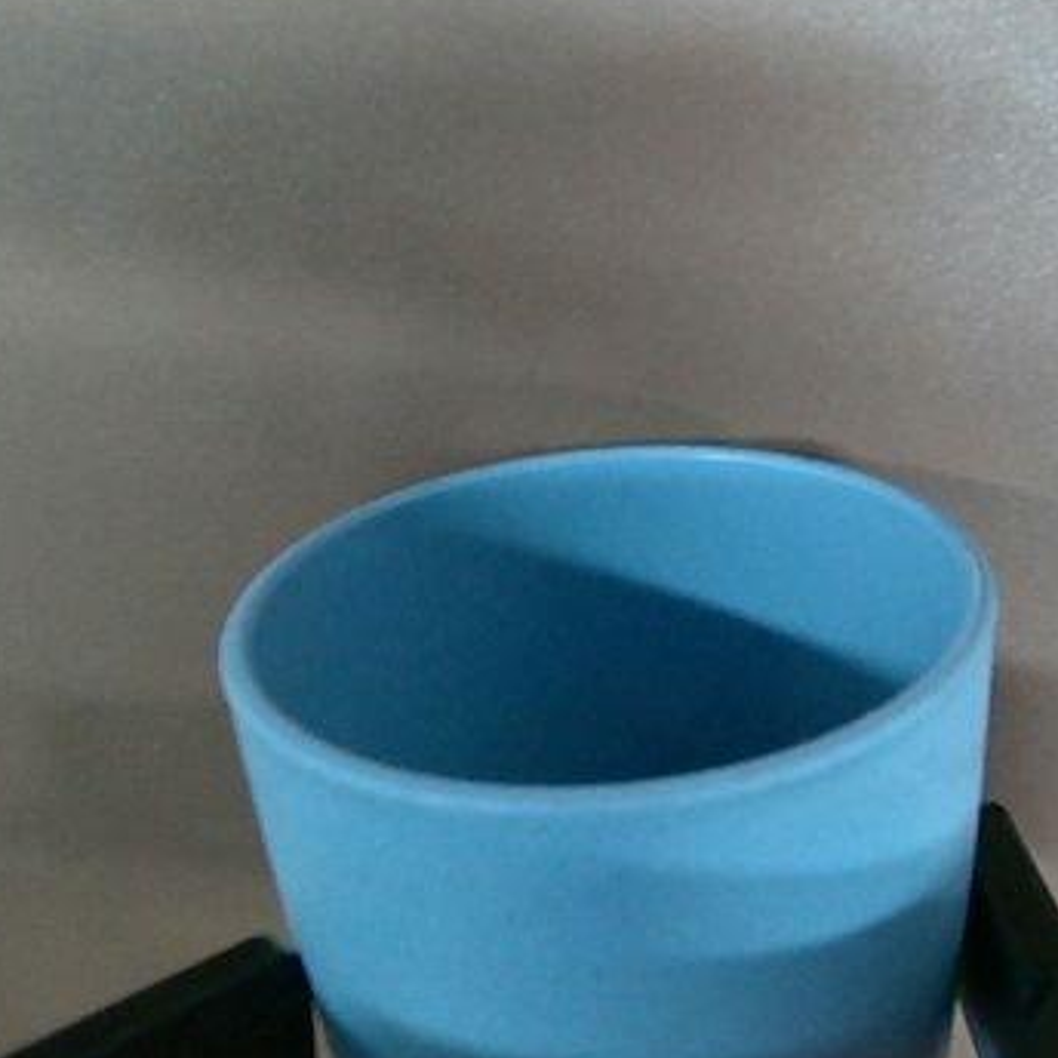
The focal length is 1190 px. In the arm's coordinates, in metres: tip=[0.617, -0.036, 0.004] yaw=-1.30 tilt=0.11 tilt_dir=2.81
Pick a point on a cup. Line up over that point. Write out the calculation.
Cup: at (610, 730)
Where the gripper would land: (627, 825)
Gap right in the picture ≈ -0.002 m
Gap up in the picture ≈ 0.017 m
Picture right, in the arm's axes = (cos(yaw), sin(yaw)) = (cos(-1.30), sin(-1.30)) = (0.267, -0.964)
Picture up, in the arm's axes = (-sin(yaw), cos(yaw)) = (0.964, 0.267)
Move = gap right * picture right + gap up * picture up = -0.002 * (0.267, -0.964) + 0.017 * (0.964, 0.267) = (0.016, 0.006) m
Target = tip + move = (0.617, -0.036) + (0.016, 0.006) = (0.633, -0.030) m
Distance to move = sqrt(0.016^2 + 0.006^2) = 0.017 m
Lined up already (within 0.02 m)? 0.017 < 0.02, so yes
